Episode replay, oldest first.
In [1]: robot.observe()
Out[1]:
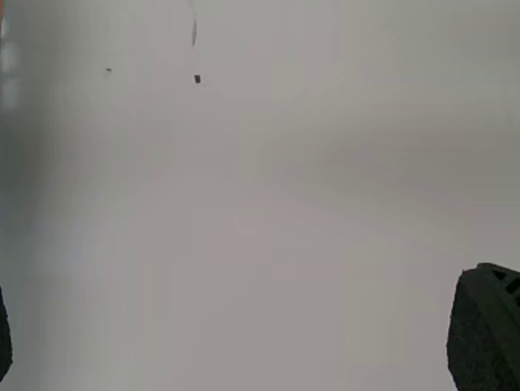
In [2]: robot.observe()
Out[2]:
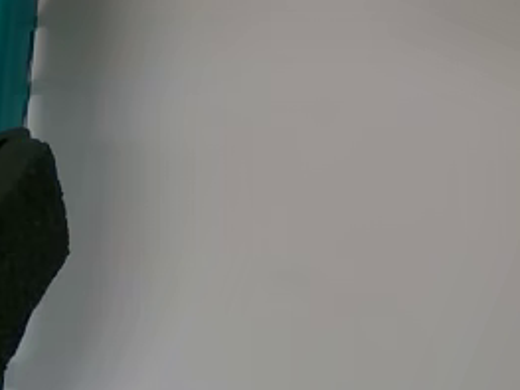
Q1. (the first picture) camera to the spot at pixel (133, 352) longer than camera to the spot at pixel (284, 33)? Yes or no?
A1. No

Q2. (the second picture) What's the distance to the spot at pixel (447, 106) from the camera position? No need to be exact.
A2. It's about 367 millimetres away.

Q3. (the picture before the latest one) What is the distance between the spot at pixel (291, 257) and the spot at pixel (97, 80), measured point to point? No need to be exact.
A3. Somewhere around 172 millimetres.

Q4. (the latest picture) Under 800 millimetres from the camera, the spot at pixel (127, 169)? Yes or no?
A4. Yes

